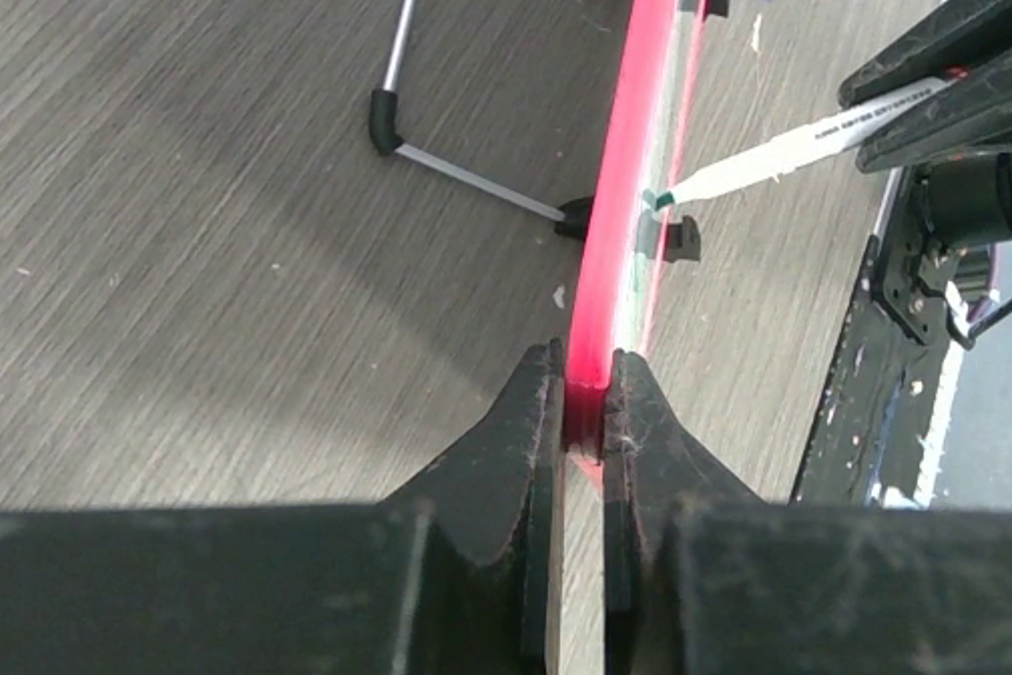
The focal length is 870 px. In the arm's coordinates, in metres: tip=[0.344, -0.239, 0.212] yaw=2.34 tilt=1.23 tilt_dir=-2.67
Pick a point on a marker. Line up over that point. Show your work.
Marker: pixel (834, 135)
Spot straight below the gripper: (227, 422)
Error right in the picture ≈ 0.084 m
Error up in the picture ≈ 0.065 m
Picture right, in the arm's axes = (cos(yaw), sin(yaw)) = (cos(2.34), sin(2.34)) = (-0.696, 0.718)
Picture up, in the arm's axes = (-sin(yaw), cos(yaw)) = (-0.718, -0.696)
Move = error right × picture right + error up × picture up = 0.084 × (-0.696, 0.718) + 0.065 × (-0.718, -0.696) = (-0.105, 0.015) m
Target = tip + move = (0.344, -0.239) + (-0.105, 0.015) = (0.239, -0.224) m
Distance to move = √((-0.105)² + 0.015²) = 0.106 m
Already lined up (within 0.02 m)? 0.106 ≥ 0.02, so no
